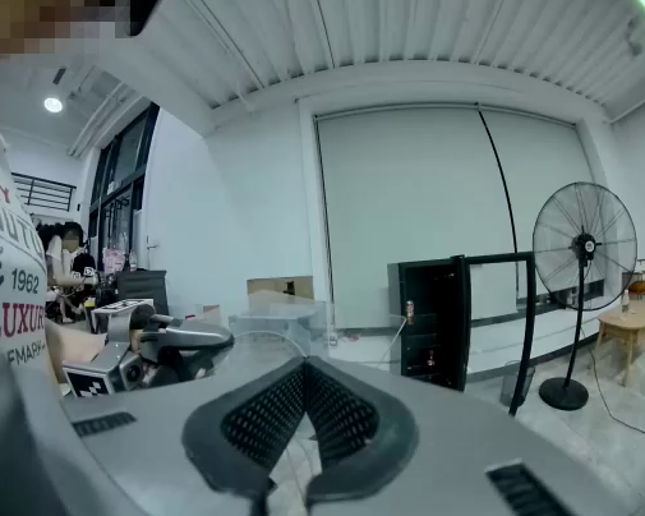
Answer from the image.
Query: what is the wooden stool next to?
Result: the wooden stool is next to the standing fan.
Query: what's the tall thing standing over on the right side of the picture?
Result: a black pedestal fan
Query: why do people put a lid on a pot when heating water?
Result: a lid keeps the heat in so the water boils faster.
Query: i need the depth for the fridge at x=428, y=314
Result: Approximately 3.4 ft.
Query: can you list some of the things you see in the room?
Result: a fan, a wooden stool, an open black cabinet, window blinds, a gripper
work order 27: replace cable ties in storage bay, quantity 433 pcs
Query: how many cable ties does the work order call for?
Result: it calls for 433 pcs of cable ties.
